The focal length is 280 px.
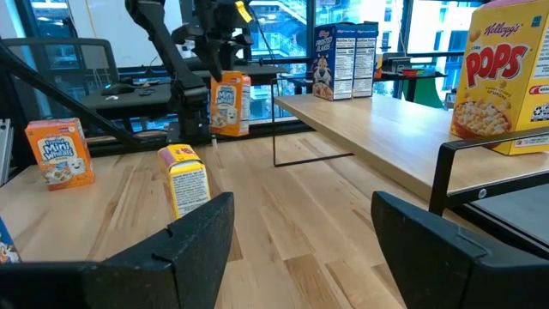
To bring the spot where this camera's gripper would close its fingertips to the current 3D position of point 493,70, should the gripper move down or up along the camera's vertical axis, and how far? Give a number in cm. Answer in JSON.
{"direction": "up", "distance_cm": 9.2}

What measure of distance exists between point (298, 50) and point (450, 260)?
3.452 metres

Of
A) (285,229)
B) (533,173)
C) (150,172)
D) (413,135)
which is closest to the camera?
(533,173)

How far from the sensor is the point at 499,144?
243 millimetres

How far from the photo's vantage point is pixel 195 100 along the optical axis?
2.216ft

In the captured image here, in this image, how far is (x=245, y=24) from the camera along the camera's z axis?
0.540 meters

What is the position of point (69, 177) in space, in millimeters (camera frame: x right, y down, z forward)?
(-394, 42, 516)

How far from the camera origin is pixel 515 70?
22.3cm

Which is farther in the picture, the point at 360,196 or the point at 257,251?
the point at 360,196

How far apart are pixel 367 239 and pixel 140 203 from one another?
1.199 feet

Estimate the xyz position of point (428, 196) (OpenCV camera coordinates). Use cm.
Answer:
(10.5, 3.0, 19.5)

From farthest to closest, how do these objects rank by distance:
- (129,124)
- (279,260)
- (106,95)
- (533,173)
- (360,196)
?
1. (106,95)
2. (129,124)
3. (360,196)
4. (279,260)
5. (533,173)

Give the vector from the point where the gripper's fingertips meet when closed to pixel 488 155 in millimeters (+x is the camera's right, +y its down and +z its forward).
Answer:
(170, -18, 130)

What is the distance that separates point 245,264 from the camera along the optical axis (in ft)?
1.081

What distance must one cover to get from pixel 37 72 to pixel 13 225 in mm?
346

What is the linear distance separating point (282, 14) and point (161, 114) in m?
2.542

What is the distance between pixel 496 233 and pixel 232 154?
50.9 centimetres

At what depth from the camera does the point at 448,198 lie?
0.603ft

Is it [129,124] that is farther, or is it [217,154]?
[129,124]

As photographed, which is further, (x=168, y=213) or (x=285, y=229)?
(x=168, y=213)

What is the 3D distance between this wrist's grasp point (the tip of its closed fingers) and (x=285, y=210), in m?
0.334

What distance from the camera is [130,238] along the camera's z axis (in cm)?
38.1

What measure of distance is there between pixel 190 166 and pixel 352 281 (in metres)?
0.216

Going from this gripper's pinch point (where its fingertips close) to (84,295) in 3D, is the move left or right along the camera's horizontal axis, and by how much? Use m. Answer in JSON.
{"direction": "left", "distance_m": 0.037}

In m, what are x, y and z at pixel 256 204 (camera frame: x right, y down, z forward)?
(-0.039, 0.081, 0.454)

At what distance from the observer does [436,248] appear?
6.8 centimetres

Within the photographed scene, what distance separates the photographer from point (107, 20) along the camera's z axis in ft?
9.538
